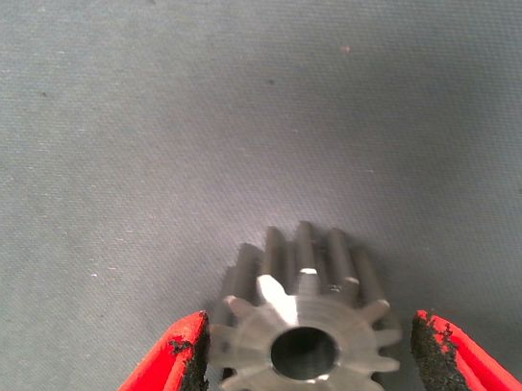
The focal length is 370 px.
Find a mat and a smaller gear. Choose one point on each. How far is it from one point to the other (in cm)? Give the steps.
Mat: at (276, 115), depth ≈ 8.6 cm
Smaller gear: at (303, 342), depth ≈ 9.0 cm
Difference in the image plane ≈ 5.5 cm
Depth difference = 9.0 - 8.6 = 0.4 cm
Straight-line distance = √(difference in the image plane² + depth difference²) = √(5.5² + 0.4²) = 5.5 cm
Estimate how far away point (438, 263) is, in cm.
10.2
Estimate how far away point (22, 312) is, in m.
0.108
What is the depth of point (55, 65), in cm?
8.2
